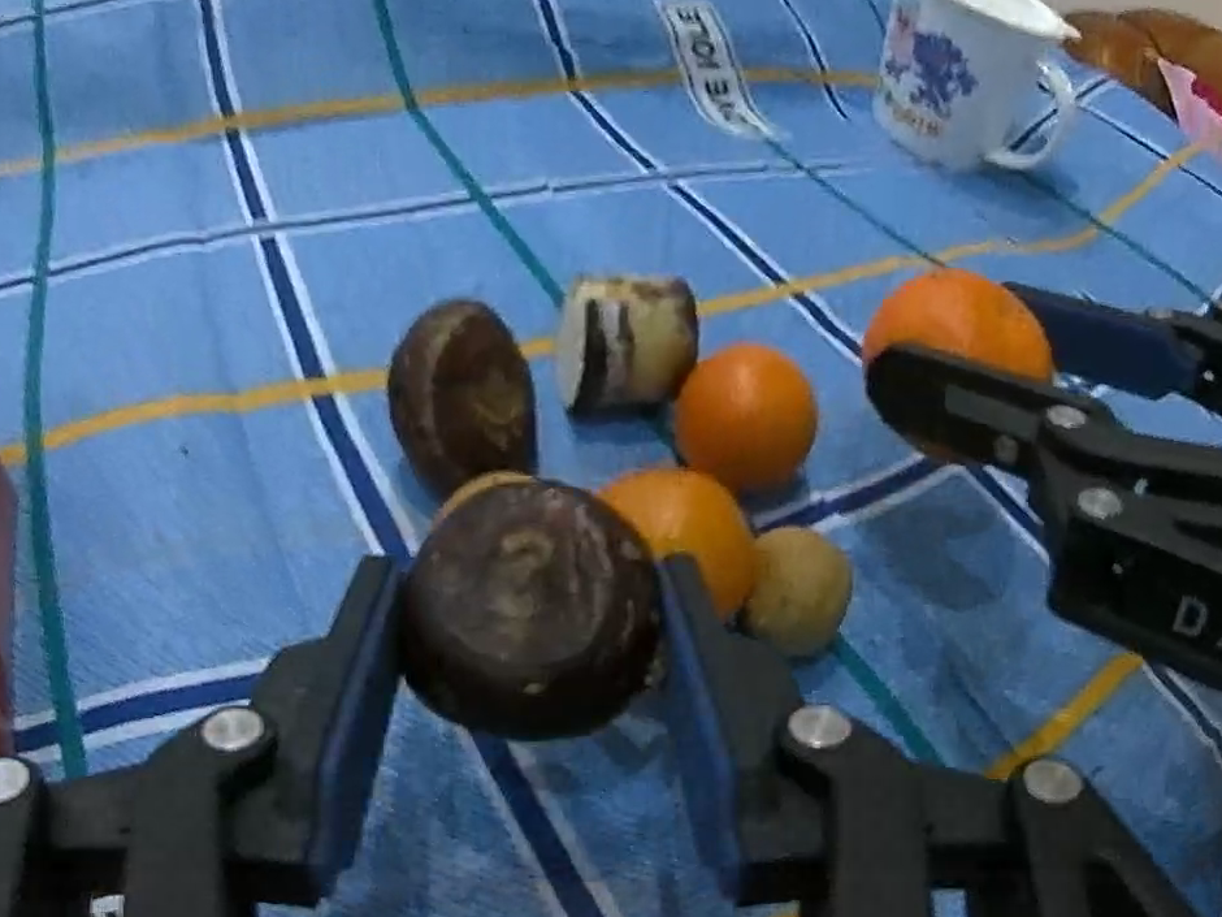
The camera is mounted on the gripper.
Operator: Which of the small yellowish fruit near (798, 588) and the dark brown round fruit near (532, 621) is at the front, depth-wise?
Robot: Closer: the dark brown round fruit
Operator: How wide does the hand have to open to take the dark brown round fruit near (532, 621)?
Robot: 0.037 m
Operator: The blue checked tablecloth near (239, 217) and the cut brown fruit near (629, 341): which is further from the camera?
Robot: It's the blue checked tablecloth.
